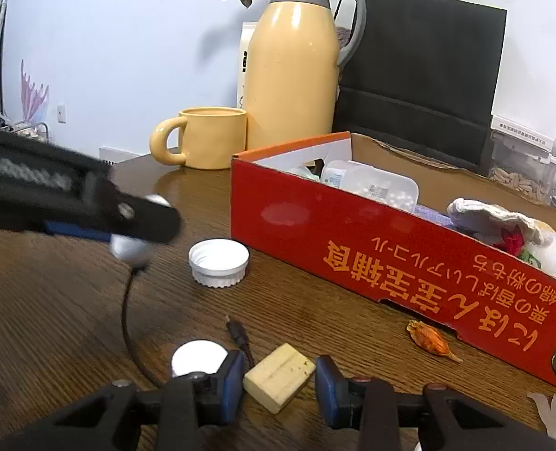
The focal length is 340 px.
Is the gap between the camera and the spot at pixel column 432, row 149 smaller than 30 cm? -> No.
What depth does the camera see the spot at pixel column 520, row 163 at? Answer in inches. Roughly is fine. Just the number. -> 16
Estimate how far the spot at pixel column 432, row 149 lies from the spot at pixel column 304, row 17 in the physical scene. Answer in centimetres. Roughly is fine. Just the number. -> 28
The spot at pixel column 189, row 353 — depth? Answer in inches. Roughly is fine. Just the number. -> 6
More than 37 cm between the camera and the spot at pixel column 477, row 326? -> No.
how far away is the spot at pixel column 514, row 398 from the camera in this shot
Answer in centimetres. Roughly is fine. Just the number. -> 15
